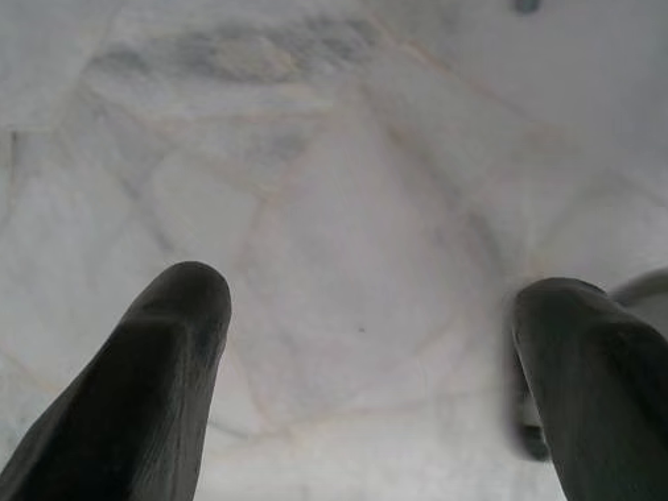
closer one? the point at <41, 119> / the point at <652, 223>
the point at <652, 223>
Let me check the distance from the point at <636, 397> to the point at <41, 119>. Answer in m.
About 0.805 metres, straight-line.
Of the two, the point at <411, 237> and the point at <215, 302>, which one is farther back?
The point at <411, 237>, by depth.
Range to the point at <445, 17>? Answer in m.
Roughly 0.631 metres.
Find the distance between the point at <202, 63> and the camera. Answer in m.
Estimated at 0.680 metres.
